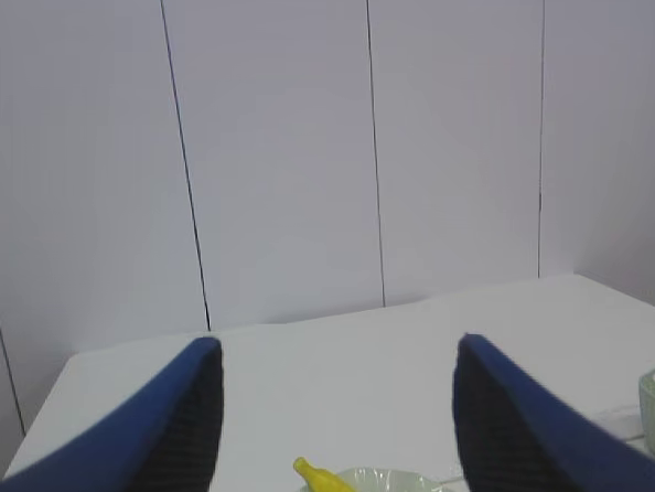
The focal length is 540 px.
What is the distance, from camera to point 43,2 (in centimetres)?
93.3

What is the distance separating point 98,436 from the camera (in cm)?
8.0

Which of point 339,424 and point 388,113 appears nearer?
point 339,424

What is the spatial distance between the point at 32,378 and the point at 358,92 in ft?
2.855

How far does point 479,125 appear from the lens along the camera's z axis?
1157mm

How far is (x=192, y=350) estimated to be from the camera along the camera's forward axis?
10.7 centimetres

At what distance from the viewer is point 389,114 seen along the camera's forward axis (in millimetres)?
1110

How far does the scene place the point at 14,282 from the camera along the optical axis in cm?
105.0

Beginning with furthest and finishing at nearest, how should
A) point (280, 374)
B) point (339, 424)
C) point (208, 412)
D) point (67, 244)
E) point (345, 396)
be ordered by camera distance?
point (67, 244) > point (280, 374) > point (345, 396) > point (339, 424) > point (208, 412)

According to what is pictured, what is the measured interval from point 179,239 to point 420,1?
674mm

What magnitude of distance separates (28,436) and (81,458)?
2.987 feet

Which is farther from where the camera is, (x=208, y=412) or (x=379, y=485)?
(x=379, y=485)

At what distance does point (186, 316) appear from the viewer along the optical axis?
1.139 meters

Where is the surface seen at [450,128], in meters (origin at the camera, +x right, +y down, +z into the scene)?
(0.261, -0.249, 1.146)

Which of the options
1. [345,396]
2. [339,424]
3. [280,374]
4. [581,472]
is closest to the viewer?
[581,472]

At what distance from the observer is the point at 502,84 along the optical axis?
3.755 ft

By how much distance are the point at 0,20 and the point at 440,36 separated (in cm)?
80.6

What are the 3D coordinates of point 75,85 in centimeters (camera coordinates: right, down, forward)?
(-45.4, -29.0, 97.9)

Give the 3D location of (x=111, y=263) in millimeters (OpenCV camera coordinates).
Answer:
(-426, 33, 1078)

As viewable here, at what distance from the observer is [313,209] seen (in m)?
1.131

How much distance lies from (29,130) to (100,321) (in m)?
0.389

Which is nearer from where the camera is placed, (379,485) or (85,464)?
(85,464)

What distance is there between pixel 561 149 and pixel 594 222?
0.204m
